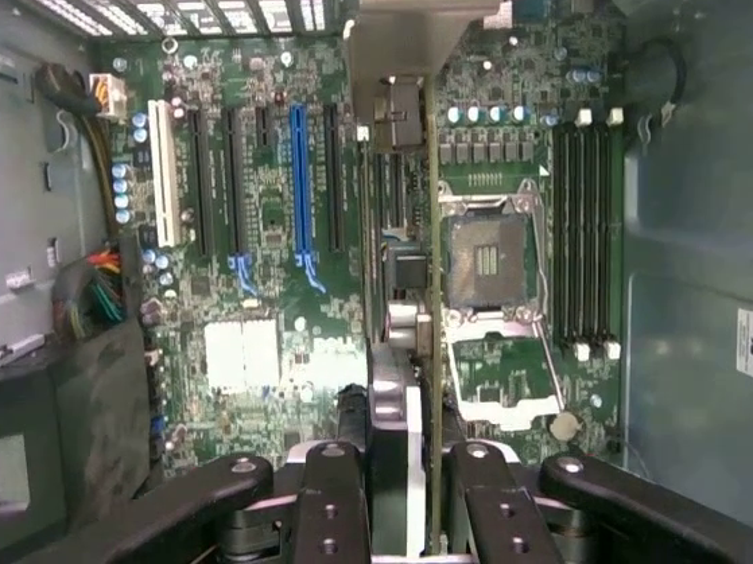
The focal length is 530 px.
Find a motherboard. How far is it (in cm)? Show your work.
Pixel: (264, 350)
Edge pixels: (142, 261), (620, 222)
Apparent span = √((620 − 142)² + (261 − 222)²) = 480 px
True span ≈ 30.3 cm
Depth = focal length × true span ÷ apparent span = 530 × 30.3 ÷ 480 = 33.5 cm
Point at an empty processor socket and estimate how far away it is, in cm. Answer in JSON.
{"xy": [490, 256], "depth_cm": 34.1}
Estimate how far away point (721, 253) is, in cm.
25.3
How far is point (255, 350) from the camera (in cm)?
33.4
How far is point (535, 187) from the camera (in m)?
0.34
